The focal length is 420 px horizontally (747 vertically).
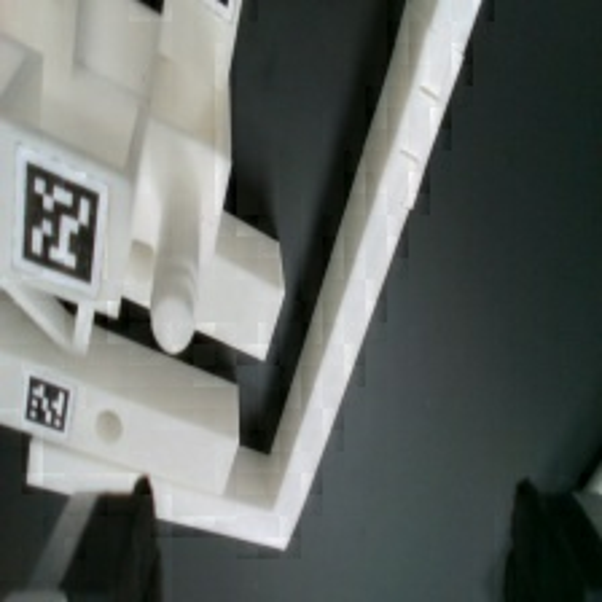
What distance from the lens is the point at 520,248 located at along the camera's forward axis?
30.2 cm

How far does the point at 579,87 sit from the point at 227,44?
0.720ft

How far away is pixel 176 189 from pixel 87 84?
0.253ft

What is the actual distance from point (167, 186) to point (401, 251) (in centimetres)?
17.0

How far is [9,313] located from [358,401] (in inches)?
9.01

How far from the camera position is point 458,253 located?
29.5 cm

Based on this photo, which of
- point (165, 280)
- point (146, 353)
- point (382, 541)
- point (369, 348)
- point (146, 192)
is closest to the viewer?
point (165, 280)

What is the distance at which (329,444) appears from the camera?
1.111ft

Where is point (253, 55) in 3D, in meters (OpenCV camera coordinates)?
(-0.027, -0.072, 0.227)

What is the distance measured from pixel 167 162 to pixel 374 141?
12.4cm

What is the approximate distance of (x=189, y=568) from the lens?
1.180 feet

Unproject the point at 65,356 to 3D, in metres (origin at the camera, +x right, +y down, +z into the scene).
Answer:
(-0.136, 0.019, 0.242)

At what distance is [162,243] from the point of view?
0.473 feet

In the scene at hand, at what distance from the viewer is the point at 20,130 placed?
0.12 metres

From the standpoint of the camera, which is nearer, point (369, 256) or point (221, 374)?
point (369, 256)

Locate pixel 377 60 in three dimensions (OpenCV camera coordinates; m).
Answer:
(0.040, -0.074, 0.238)

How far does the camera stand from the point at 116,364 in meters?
0.26

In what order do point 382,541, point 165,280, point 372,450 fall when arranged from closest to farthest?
point 165,280 → point 372,450 → point 382,541

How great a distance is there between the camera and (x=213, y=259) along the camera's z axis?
22.9 cm

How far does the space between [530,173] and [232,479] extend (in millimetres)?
235

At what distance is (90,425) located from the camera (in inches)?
9.93

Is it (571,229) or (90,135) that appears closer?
(90,135)

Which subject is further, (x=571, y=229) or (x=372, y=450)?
(x=372, y=450)
